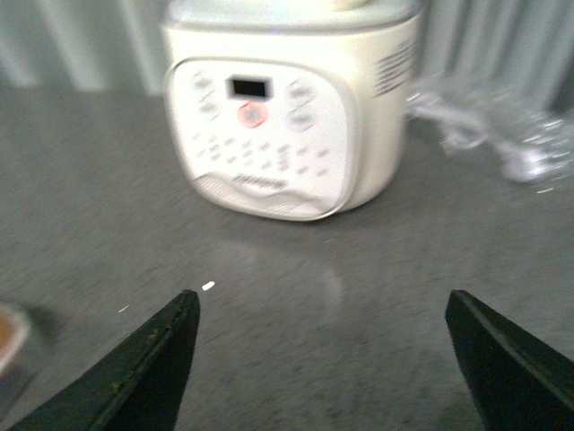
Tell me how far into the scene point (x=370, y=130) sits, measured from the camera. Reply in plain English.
The z-distance from the camera to point (x=370, y=130) is 25.0 cm.
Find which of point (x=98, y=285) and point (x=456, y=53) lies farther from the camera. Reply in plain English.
Between point (x=456, y=53) and point (x=98, y=285), the one that lies farther from the camera is point (x=456, y=53).
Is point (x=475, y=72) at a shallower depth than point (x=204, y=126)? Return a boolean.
False
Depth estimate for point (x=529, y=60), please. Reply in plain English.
The distance between the lens and point (x=529, y=60) is 41.3 cm.
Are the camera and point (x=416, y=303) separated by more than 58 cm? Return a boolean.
False
